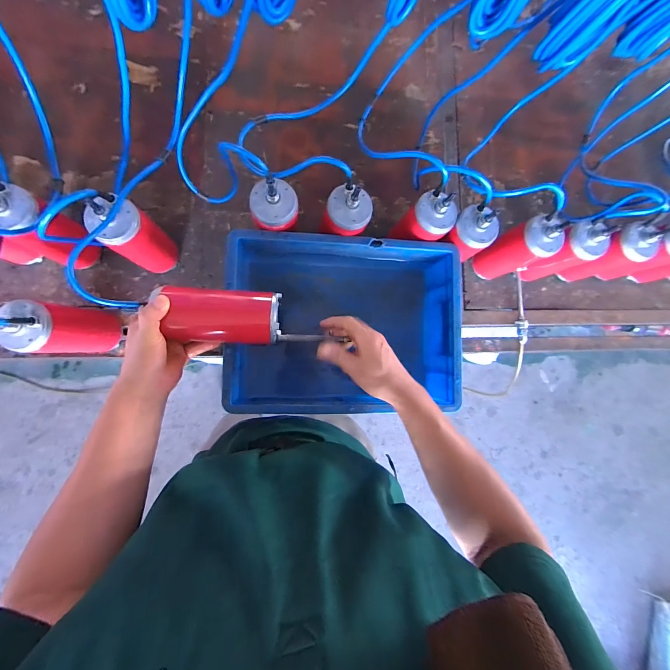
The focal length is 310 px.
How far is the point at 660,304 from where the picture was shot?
30.99 inches

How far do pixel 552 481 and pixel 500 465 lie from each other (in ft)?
0.88

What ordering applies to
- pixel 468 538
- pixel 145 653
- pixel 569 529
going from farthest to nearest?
pixel 569 529
pixel 468 538
pixel 145 653

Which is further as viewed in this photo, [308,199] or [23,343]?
[308,199]

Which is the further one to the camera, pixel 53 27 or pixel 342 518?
pixel 53 27

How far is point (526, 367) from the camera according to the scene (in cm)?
147.1

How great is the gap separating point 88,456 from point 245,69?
2.434 ft

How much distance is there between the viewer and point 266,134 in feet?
2.19

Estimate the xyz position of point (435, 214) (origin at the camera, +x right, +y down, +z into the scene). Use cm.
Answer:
(17.1, -20.4, 53.2)

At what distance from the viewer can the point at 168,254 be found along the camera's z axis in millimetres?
597

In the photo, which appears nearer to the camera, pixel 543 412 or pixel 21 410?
pixel 21 410

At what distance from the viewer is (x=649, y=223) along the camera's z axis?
564 millimetres

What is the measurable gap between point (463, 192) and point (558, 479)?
1492 millimetres

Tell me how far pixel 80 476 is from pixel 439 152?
0.87 metres

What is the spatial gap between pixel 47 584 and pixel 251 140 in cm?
74.7

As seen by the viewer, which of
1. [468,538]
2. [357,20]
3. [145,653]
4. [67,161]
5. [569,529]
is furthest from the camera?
[569,529]

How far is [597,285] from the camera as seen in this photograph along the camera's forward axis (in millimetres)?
752

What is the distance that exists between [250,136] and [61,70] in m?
0.35

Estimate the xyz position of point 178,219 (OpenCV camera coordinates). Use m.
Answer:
(-0.317, -0.234, 0.634)

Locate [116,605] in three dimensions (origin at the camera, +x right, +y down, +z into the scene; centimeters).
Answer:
(-15.6, 19.3, 22.3)

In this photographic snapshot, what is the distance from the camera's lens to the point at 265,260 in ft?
1.87

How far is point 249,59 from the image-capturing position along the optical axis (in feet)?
2.07

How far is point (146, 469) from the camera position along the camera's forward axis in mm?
402
